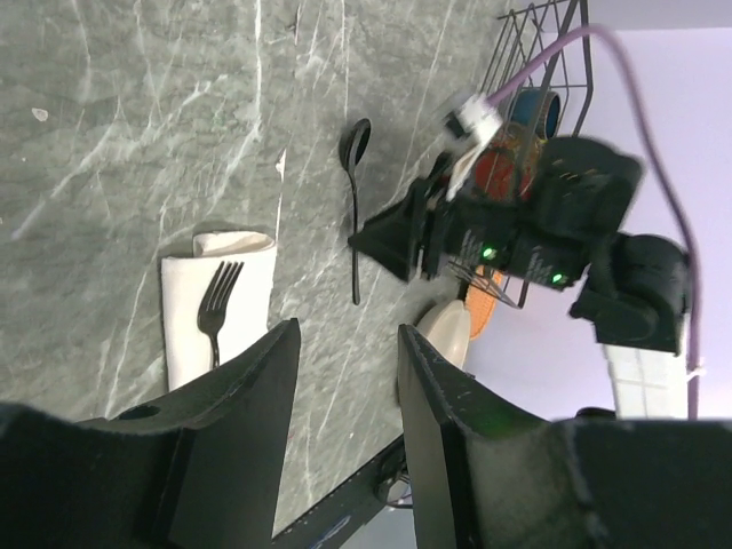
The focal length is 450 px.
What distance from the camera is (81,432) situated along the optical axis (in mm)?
41

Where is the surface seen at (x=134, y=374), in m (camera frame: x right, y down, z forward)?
(-0.163, 0.069, 0.314)

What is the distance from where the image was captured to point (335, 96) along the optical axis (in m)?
0.411

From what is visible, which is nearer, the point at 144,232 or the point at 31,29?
the point at 31,29

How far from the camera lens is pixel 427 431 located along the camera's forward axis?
7.5 cm

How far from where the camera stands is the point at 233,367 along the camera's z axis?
100mm

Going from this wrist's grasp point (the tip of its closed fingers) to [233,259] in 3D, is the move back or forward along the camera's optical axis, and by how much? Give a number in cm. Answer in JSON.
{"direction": "forward", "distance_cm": 18.1}

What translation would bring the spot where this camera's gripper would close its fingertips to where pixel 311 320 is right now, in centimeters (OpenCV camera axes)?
(-4.9, 2.8, 31.9)

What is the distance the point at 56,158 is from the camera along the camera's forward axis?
242mm

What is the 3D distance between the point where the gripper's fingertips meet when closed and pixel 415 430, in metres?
0.062

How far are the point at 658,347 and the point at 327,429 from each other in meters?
0.370

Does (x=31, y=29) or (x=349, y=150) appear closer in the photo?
(x=31, y=29)

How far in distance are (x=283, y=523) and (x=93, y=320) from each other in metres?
0.365

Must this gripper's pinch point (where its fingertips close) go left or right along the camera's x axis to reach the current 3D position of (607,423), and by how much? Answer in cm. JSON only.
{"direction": "right", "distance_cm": 2.4}

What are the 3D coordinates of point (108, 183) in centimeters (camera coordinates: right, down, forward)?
(-15.4, -5.6, 26.7)

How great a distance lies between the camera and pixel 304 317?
458 mm

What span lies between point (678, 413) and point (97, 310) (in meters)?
0.446

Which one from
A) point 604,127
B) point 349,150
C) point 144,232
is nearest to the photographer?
point 144,232

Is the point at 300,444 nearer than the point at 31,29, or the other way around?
the point at 31,29

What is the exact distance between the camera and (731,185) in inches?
28.02

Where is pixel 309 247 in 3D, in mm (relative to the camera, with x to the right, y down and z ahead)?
(-53, -29, 435)

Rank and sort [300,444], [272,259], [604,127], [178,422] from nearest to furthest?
1. [178,422]
2. [272,259]
3. [300,444]
4. [604,127]

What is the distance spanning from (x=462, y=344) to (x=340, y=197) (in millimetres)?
426

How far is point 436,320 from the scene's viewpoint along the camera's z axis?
66.1 cm

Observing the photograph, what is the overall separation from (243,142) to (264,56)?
6.6 cm

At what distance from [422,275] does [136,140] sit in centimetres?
25.3

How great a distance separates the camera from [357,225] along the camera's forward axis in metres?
0.485
